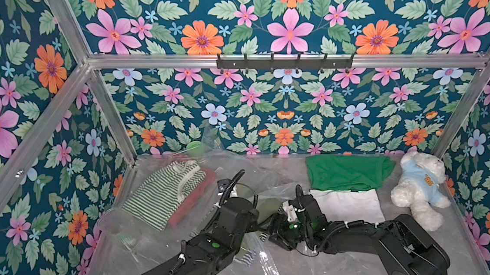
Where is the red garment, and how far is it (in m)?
(174, 214), 1.013 m
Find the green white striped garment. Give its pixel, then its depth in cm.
(151, 201), 104.0 cm
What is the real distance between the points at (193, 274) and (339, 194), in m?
0.65
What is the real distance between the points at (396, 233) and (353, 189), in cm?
49.9
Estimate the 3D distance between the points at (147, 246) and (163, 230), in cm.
7.0
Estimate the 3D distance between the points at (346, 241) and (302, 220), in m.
0.16
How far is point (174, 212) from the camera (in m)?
1.00
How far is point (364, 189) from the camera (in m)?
1.11
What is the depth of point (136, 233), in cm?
99.7
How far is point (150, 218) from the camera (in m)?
1.01
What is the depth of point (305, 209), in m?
0.80
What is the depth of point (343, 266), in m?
0.94
